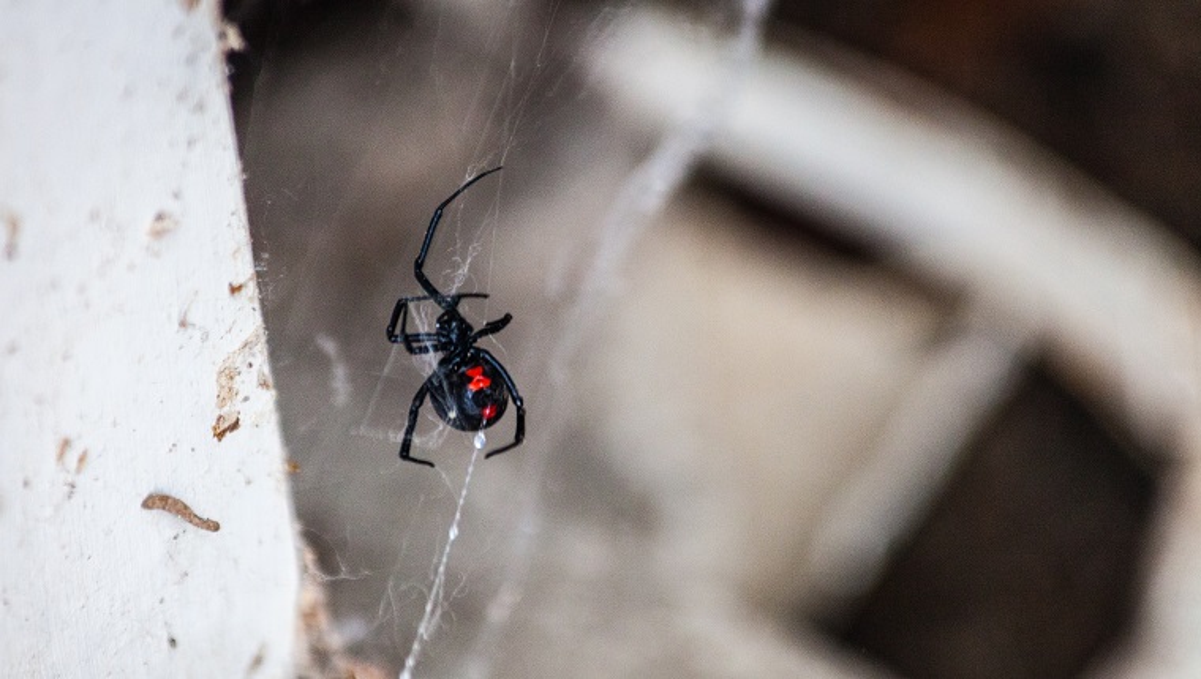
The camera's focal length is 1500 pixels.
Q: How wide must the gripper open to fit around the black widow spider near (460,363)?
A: approximately 1.1 centimetres
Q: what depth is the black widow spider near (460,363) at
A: approximately 13.2 centimetres
